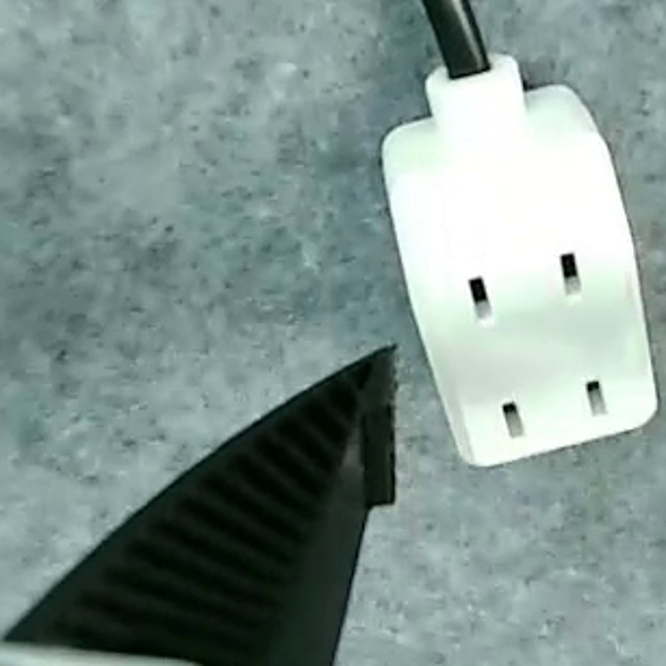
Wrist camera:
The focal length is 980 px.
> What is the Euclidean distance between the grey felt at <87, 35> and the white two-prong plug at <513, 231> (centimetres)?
5.9 cm
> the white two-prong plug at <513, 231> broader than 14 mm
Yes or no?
yes
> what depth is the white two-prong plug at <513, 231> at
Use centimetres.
12.2 cm
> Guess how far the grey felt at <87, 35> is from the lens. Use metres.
0.124 m
